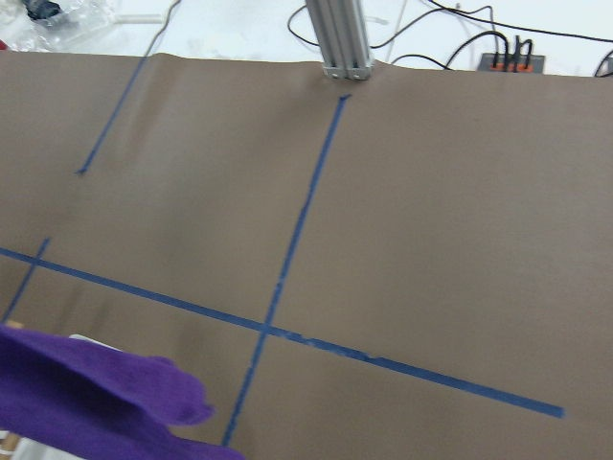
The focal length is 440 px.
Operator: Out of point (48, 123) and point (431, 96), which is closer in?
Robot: Point (431, 96) is in front.
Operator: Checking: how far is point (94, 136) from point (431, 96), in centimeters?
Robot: roughly 55.0 centimetres
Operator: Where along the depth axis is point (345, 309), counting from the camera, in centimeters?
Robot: Estimated at 51.7 centimetres.
